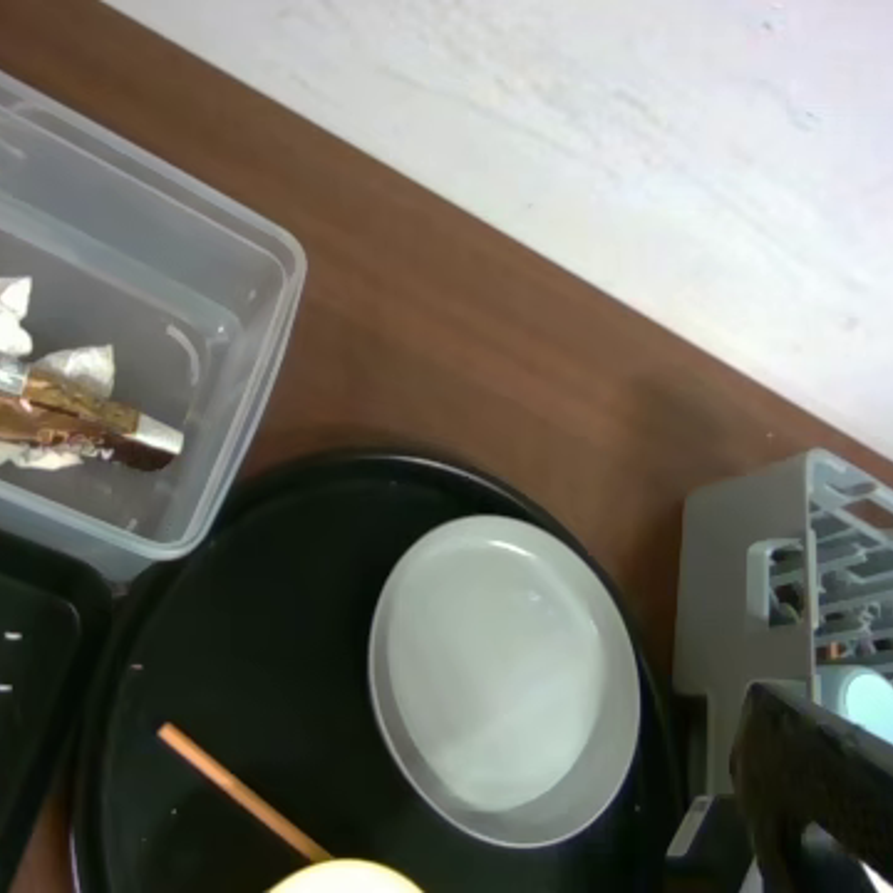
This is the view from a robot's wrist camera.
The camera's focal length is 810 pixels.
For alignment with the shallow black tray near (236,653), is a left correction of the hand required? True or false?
true
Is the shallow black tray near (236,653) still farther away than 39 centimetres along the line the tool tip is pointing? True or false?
false
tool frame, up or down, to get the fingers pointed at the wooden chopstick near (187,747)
down
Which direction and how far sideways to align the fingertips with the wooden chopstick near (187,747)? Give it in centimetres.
8.3 centimetres left
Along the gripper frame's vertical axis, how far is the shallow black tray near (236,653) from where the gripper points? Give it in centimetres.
21.5 centimetres down
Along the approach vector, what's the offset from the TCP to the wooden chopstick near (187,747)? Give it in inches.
8.8 inches
